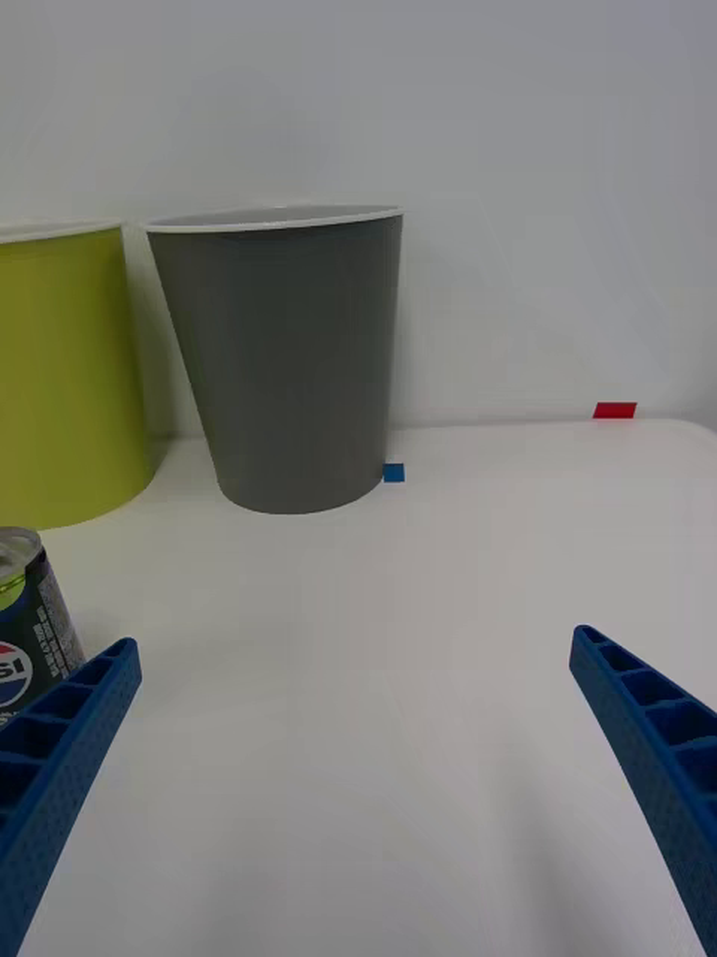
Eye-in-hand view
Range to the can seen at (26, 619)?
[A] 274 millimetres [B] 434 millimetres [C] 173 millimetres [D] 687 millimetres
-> A
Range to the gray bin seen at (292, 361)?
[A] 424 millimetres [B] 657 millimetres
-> A
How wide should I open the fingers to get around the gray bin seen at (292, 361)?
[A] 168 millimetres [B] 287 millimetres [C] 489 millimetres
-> A
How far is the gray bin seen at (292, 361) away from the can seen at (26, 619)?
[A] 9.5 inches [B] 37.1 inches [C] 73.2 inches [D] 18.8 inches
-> A
